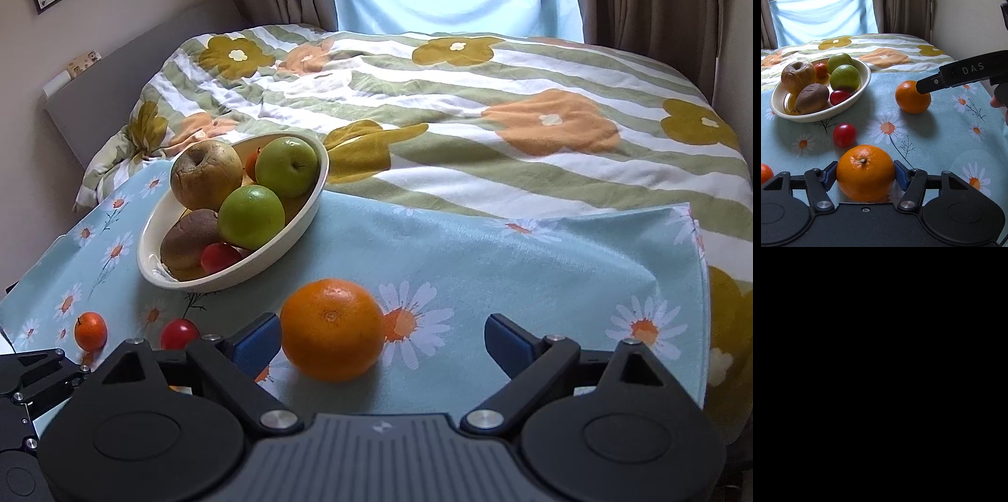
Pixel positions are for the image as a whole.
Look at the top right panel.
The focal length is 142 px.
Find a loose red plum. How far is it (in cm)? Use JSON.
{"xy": [844, 134], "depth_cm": 17.7}
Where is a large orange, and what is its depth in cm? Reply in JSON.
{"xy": [865, 173], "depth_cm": 11.3}
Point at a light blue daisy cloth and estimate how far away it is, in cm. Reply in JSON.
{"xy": [953, 142], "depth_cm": 18.3}
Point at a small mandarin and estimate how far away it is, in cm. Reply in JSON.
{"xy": [761, 174], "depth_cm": 14.1}
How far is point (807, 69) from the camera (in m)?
0.23
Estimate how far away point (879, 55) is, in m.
0.73
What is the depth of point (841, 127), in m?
0.18
